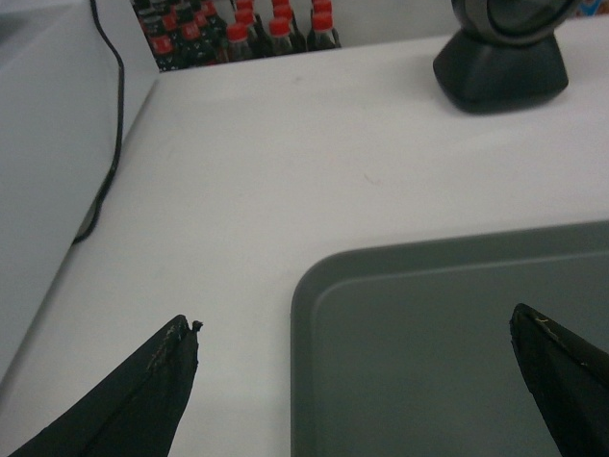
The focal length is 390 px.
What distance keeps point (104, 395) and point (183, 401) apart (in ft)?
0.089

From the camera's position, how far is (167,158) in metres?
0.371

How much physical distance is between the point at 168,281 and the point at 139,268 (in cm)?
2.8

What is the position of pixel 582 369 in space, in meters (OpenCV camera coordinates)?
(0.055, 0.028, 0.075)

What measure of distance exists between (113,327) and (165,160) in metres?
0.179

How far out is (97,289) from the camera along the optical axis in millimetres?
266

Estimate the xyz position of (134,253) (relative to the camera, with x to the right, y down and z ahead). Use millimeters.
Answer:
(-125, 18, 286)

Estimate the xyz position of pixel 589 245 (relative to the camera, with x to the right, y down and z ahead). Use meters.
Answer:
(0.171, 0.010, 0.227)

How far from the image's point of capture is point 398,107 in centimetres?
38.7

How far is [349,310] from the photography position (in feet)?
0.729

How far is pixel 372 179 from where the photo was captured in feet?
1.024

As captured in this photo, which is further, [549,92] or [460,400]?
[549,92]

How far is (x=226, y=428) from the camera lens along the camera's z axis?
190 mm

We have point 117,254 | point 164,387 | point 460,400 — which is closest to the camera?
point 164,387

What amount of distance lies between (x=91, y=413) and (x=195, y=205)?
0.851 ft

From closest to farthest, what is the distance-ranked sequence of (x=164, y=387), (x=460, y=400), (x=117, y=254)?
(x=164, y=387) → (x=460, y=400) → (x=117, y=254)

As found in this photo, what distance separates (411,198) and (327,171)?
0.247 feet

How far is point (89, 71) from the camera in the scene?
1.001 feet

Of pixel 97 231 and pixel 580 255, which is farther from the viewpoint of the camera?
pixel 97 231

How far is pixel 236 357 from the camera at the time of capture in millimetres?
217

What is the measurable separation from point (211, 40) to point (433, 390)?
2.638 feet

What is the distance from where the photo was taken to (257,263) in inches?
10.41

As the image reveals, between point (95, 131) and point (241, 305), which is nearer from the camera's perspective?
point (241, 305)
